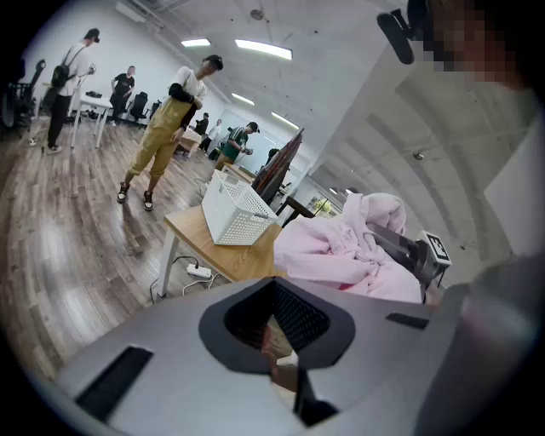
**Question:** camera to the surface at (280,105) distance pls
Report lengths in centimeters. Round it.
**Answer:** I'd say 414 centimeters.

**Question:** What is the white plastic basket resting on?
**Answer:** A wooden-topped table

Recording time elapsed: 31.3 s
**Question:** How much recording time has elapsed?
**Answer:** The elapsed recording time is 31.3 s.

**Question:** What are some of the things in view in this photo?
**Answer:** People, a basket, a table, pink clothing, a power strip, ceiling lights

**Question:** Work out how far the surface at (182,174) is from the camera's viewpoint. Report lengths in centimeters. Round it.
**Answer:** 228 centimeters.

**Question:** Of the surface at (257,106) and the surface at (249,255), which has the smaller depth?
**Answer:** The surface at (249,255) is in front.

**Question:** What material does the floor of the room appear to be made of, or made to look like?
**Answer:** Wood

**Question:** what is distance of the power strip at (197,271) to the camera
Report lengths in centimeters. Round it.
**Answer:** I'd estimate 101 centimeters.

